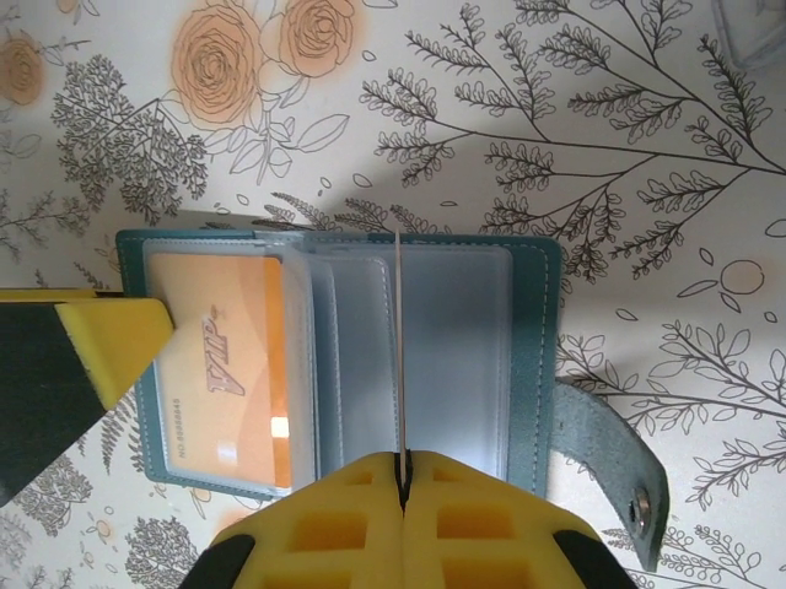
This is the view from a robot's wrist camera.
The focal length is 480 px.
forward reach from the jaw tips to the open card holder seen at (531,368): 4.3 centimeters
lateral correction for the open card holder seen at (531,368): right
